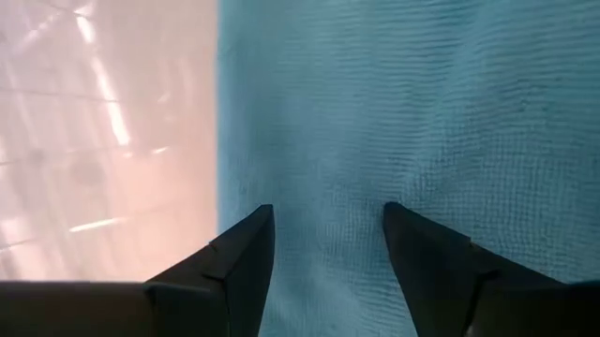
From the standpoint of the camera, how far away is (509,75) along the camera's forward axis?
0.089 meters

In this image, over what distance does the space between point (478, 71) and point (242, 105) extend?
0.089 meters

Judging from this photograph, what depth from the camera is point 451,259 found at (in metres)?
0.068

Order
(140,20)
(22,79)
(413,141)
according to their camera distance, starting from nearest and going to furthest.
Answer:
(413,141)
(140,20)
(22,79)

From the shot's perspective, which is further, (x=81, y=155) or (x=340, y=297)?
(x=81, y=155)

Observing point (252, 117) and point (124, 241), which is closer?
point (252, 117)

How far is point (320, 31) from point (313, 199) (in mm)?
64

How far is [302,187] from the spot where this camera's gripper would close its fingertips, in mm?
21

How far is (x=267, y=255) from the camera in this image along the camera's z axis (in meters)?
0.091

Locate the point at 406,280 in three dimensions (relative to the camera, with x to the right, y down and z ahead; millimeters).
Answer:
(31, 33, 91)

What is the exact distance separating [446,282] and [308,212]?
0.200 ft

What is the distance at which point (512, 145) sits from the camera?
0.091m

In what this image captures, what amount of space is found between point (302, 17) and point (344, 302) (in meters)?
0.113

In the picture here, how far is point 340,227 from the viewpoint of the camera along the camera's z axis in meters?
0.117

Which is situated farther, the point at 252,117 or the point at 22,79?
the point at 22,79

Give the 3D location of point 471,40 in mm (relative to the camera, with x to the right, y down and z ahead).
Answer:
(53, -41, 94)

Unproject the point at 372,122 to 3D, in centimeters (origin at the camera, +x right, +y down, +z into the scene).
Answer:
(2.5, -1.8, 10.9)

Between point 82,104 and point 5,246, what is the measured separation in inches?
6.24

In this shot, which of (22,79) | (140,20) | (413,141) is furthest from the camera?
(22,79)

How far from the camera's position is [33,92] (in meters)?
0.198

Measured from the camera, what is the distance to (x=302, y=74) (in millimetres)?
118

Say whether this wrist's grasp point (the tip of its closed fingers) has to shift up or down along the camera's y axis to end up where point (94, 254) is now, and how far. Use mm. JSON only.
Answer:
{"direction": "down", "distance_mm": 35}

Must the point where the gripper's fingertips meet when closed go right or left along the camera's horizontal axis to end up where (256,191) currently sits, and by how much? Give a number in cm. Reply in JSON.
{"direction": "left", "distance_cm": 3.0}

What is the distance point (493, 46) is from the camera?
0.091 metres

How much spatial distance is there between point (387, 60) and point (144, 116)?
12.8 centimetres

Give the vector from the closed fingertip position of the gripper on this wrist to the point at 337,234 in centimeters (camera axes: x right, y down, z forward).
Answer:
(0.4, 0.5, 0.8)

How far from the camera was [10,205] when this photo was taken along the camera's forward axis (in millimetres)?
229
